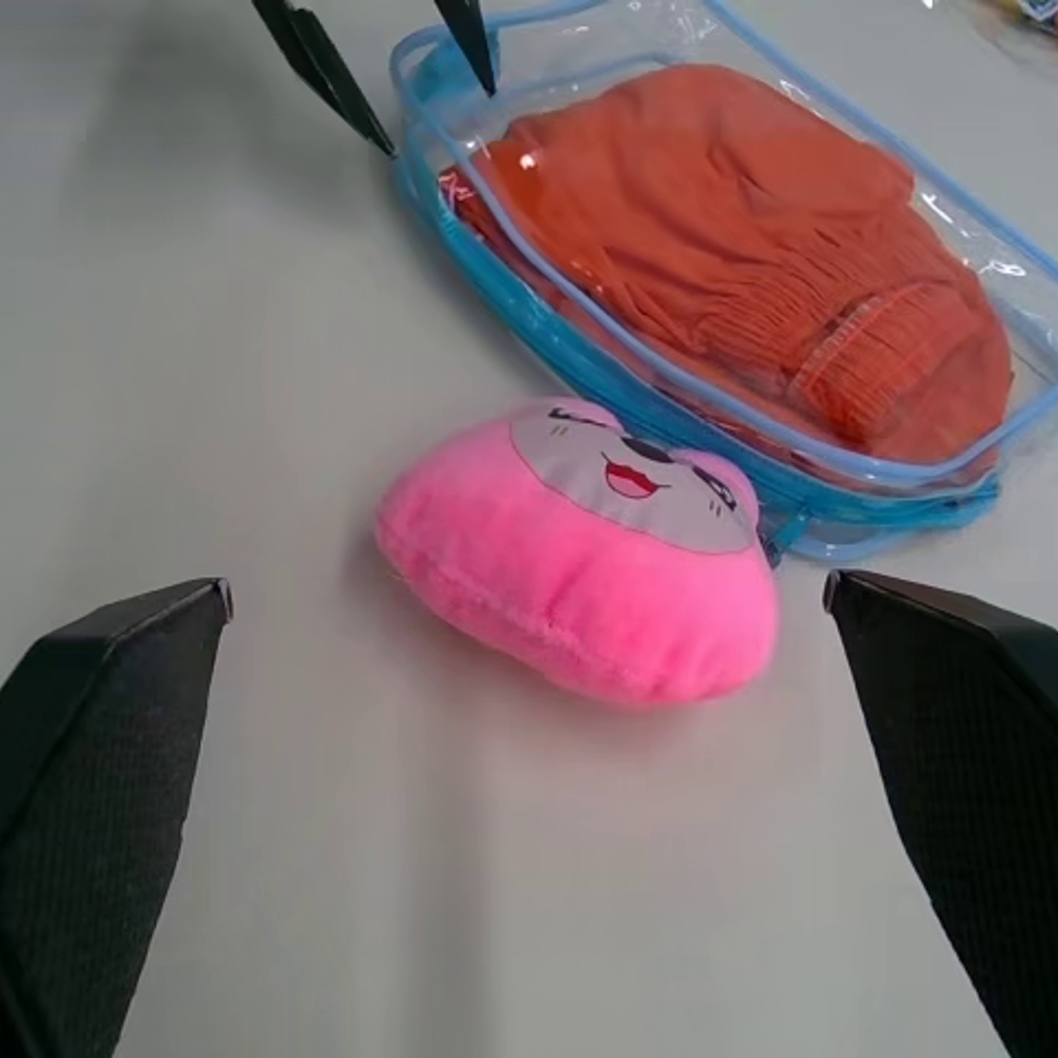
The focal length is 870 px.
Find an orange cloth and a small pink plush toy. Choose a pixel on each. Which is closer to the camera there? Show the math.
Orange cloth: at (746, 236), depth ≈ 29.7 cm
Small pink plush toy: at (594, 552), depth ≈ 17.9 cm
Compare the depths: 17.9 < 29.7
Closer: small pink plush toy
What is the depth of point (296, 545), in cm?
22.6
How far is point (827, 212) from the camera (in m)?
0.309
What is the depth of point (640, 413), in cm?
25.4
